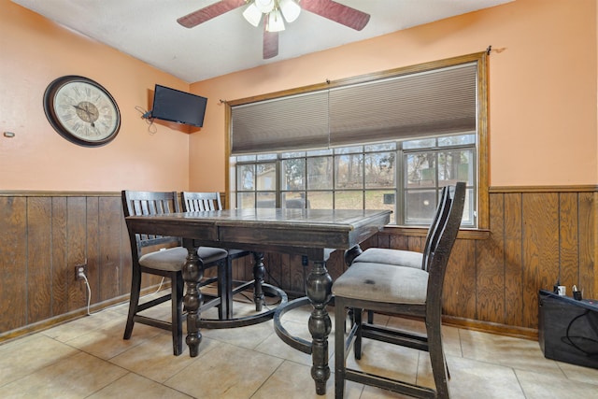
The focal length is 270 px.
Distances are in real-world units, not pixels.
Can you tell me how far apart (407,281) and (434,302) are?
0.14m

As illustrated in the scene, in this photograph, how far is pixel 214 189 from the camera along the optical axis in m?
3.15

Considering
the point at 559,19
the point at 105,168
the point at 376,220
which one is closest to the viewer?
the point at 376,220

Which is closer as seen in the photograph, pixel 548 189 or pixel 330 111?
pixel 548 189

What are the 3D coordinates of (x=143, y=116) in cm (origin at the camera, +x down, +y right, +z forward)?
(-85, -159, 278)

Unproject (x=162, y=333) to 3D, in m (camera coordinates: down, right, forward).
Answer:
(0.98, -1.00, 2.00)

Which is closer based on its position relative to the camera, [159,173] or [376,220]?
[376,220]

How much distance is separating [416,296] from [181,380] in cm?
129

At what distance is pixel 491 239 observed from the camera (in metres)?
2.00

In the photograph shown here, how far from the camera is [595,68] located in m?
1.75

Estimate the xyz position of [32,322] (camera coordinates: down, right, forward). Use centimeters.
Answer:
(90, -195, 199)

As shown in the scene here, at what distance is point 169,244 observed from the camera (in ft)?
9.73

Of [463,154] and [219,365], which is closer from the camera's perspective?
[219,365]

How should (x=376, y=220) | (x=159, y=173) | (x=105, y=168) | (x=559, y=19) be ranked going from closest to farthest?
1. (x=376, y=220)
2. (x=559, y=19)
3. (x=105, y=168)
4. (x=159, y=173)

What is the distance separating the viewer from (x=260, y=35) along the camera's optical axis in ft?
7.77

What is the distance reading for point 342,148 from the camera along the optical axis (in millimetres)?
2613

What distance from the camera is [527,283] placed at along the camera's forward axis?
75.3 inches

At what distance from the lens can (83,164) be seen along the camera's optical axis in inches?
91.8

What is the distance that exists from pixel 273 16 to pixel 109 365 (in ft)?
7.68

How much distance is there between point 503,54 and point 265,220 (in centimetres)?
211

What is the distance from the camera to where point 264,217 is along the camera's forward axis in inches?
58.8

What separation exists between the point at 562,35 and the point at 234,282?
3184 millimetres

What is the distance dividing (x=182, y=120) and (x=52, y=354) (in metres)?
2.25
